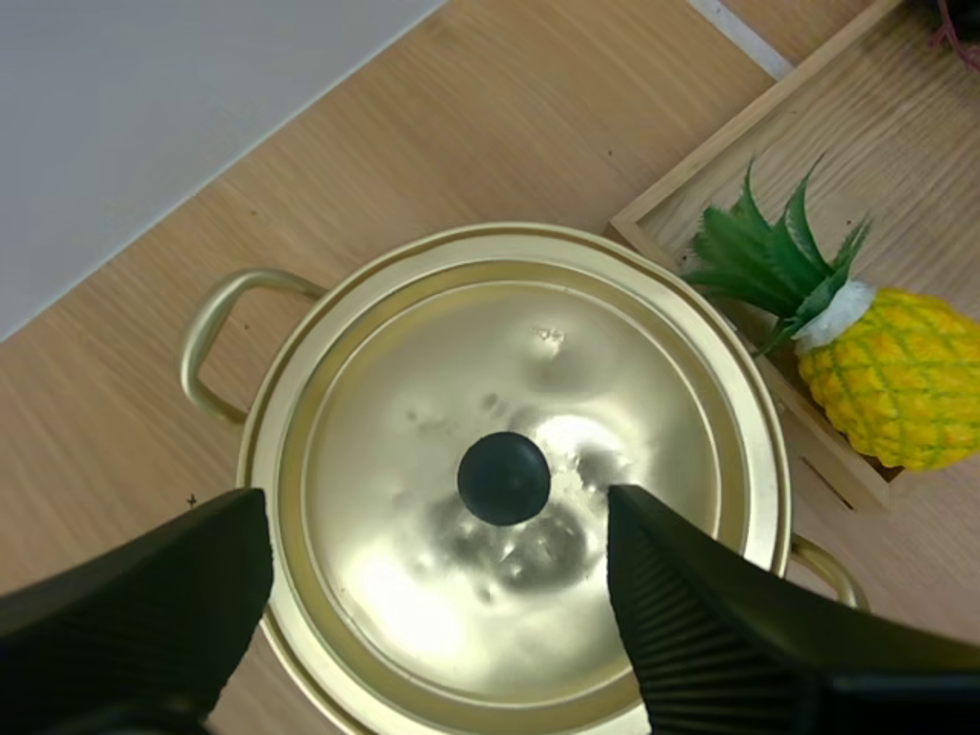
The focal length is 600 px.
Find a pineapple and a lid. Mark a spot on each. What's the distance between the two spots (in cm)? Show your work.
Pineapple: at (890, 359), depth ~ 20.2 cm
Lid: at (420, 619), depth ~ 18.1 cm
Gap across the image ~ 17.7 cm
Depth gap = 20.2 - 18.1 = 2.1 cm
Total distance = sqrt(gap across the image**2 + depth gap**2) = sqrt(17.7**2 + 2.1**2) = 17.8 cm
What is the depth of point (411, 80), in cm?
29.6
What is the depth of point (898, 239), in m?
0.267
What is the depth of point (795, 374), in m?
0.248
